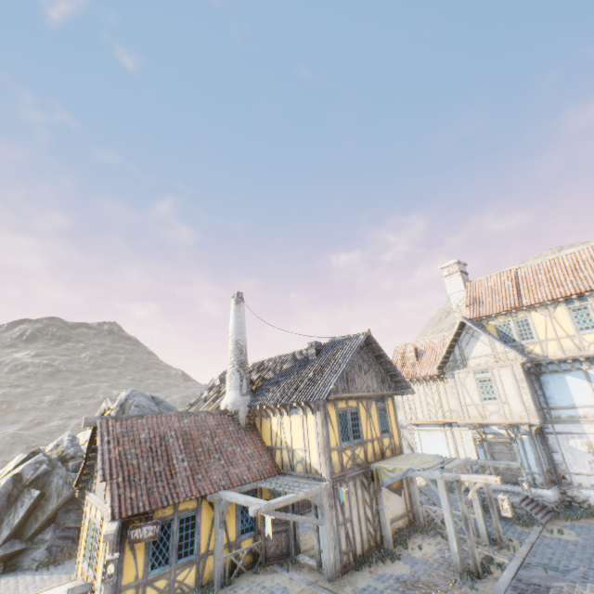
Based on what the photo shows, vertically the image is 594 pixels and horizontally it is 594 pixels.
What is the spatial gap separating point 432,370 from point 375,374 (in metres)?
7.80

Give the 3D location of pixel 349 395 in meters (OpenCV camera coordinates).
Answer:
(2.31, 4.35, 13.08)

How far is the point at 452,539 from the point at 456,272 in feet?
53.4

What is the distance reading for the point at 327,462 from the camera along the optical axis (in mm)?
11500

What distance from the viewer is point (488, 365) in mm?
17188

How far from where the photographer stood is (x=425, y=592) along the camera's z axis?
9.16 m

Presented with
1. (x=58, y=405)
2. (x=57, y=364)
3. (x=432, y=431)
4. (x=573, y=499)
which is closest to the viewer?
(x=573, y=499)

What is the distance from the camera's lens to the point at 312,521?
33.8ft

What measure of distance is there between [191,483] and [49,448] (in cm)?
1205

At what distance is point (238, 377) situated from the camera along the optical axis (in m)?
15.4

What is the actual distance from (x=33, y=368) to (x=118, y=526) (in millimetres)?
85938

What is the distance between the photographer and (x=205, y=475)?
11.4m

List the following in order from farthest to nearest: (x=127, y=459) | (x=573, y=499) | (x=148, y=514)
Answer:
1. (x=573, y=499)
2. (x=127, y=459)
3. (x=148, y=514)

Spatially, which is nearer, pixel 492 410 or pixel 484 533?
pixel 484 533

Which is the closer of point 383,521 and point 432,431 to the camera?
point 383,521

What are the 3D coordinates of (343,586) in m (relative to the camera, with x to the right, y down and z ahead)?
(1.55, 9.55, 9.81)

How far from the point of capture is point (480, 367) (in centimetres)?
1752

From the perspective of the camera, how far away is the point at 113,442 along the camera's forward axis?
10672 mm

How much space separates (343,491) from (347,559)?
2.48 metres

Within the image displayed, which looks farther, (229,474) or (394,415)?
(394,415)

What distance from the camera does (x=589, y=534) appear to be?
39.1 feet

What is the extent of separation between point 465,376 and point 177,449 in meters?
16.1

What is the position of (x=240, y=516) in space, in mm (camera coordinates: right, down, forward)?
(-2210, 8638, 11688)
